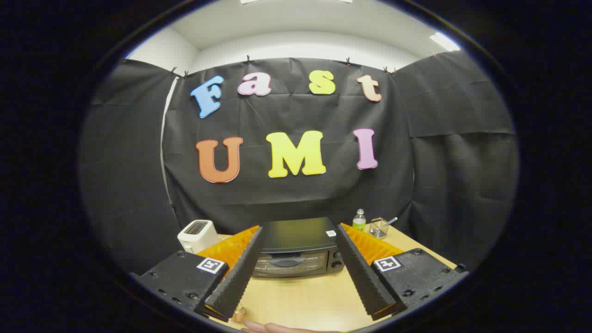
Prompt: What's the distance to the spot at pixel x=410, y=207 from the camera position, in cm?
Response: 95.9 cm

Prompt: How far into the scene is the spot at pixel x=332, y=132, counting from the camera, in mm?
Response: 940 mm

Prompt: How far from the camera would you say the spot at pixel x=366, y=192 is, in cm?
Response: 94.5 cm

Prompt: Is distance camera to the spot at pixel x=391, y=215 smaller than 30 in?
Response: No

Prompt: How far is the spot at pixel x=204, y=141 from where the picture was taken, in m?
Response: 0.845 m

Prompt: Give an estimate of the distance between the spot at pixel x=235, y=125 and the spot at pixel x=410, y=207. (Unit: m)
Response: 1.481 m

